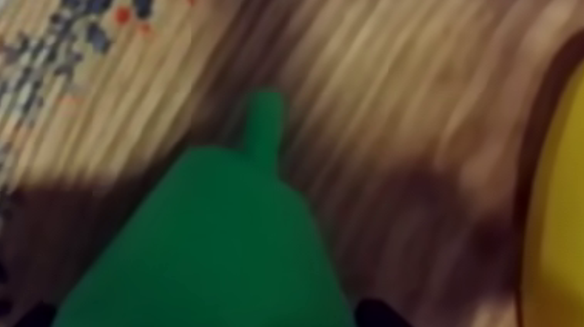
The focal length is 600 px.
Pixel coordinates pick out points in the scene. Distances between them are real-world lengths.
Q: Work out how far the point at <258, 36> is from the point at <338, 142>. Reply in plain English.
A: Around 1.2 in.
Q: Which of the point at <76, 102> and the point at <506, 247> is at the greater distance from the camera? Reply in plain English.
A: That would be the point at <506, 247>.
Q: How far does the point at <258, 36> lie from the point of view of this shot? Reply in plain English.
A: The point at <258, 36> sits about 5.3 in away.
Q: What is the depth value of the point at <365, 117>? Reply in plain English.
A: Approximately 5.5 in.
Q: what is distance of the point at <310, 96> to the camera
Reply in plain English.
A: Its depth is about 5.4 in.
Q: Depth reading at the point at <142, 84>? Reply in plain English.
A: It's roughly 5.2 in from the lens.
